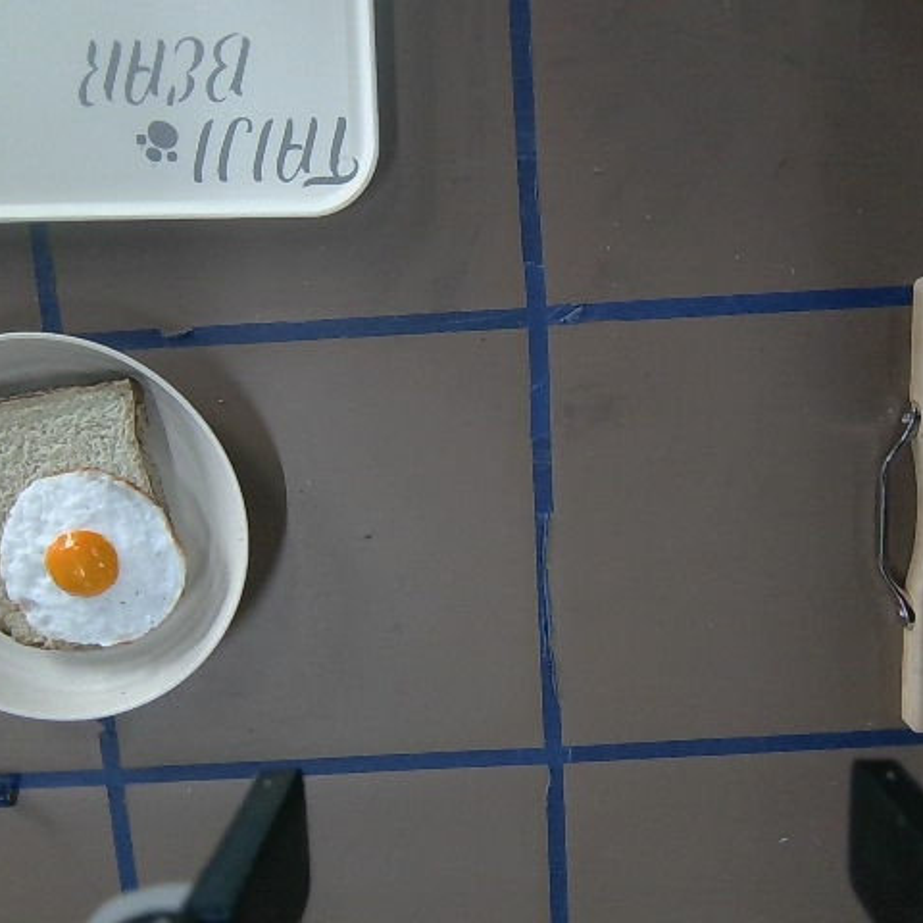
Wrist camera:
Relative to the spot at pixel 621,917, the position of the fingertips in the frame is higher.
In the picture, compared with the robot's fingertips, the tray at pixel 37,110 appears higher.
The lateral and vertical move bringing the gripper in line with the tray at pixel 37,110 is 241 mm to the left and 203 mm up.
